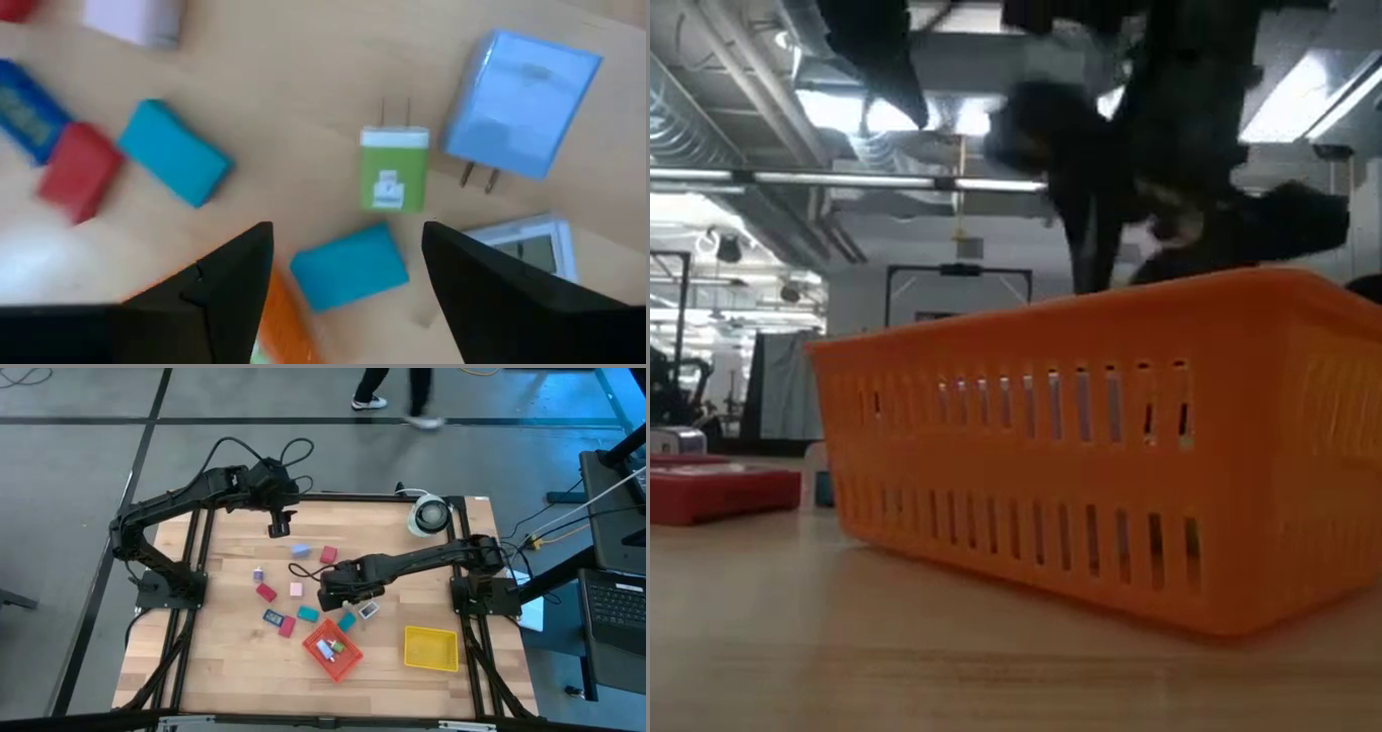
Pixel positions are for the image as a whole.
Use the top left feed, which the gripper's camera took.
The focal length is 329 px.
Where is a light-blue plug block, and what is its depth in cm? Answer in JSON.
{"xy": [520, 101], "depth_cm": 13.9}
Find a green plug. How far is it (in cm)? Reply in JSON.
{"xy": [392, 166], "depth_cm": 15.1}
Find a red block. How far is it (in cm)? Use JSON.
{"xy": [77, 173], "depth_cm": 20.7}
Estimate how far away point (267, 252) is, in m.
0.10
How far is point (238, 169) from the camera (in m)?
0.20
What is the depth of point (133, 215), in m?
0.23
